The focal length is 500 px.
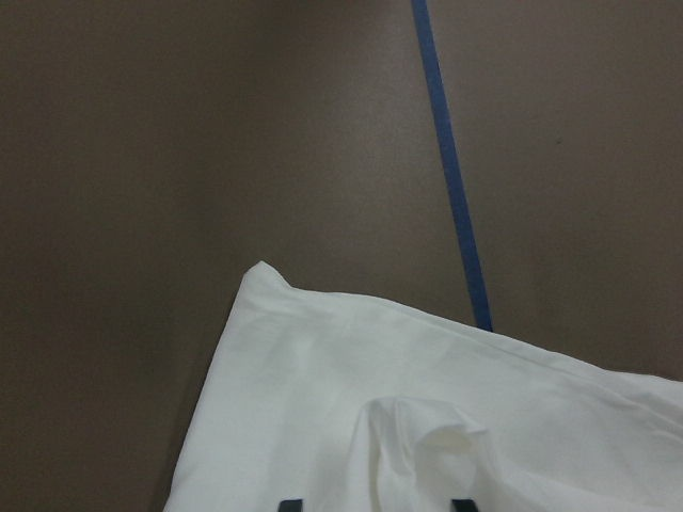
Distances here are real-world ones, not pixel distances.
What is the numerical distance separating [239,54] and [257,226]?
0.102 m

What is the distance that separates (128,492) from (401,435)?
0.419 ft

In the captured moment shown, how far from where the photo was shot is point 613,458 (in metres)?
0.265

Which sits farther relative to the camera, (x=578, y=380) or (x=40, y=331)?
(x=578, y=380)

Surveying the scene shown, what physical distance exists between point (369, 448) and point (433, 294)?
88 millimetres

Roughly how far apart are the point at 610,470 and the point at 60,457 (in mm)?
275

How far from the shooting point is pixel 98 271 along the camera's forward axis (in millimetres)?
244

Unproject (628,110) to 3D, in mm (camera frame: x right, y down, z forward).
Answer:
(185, -96, 320)

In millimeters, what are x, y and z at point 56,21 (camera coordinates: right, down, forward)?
(-155, -129, 268)

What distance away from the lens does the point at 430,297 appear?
0.887 feet

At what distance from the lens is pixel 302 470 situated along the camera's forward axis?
0.234 meters

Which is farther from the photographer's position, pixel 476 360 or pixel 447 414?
pixel 476 360

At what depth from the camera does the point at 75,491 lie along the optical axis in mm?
223

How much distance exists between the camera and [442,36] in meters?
0.307

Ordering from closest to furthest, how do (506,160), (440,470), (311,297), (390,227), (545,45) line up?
(440,470)
(311,297)
(390,227)
(506,160)
(545,45)

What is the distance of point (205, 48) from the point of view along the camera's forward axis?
27.9 centimetres

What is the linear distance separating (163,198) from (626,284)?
0.876ft

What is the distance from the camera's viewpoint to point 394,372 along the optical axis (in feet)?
0.836

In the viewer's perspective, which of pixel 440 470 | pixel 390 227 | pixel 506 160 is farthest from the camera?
pixel 506 160

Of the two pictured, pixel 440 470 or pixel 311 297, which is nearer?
pixel 440 470

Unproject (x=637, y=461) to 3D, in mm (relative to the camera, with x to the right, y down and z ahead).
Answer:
(160, 110, 267)

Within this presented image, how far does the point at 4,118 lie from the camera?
9.92 inches
